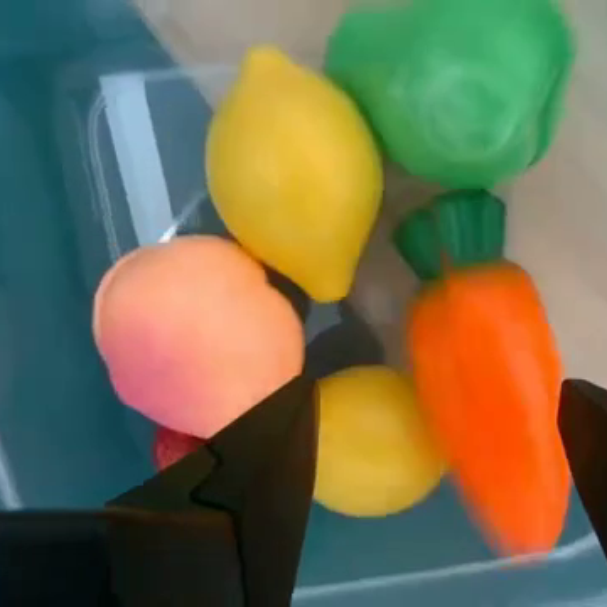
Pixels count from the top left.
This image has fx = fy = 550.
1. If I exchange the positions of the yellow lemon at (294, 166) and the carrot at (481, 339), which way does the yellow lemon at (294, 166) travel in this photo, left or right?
right
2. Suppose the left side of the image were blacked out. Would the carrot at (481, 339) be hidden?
no
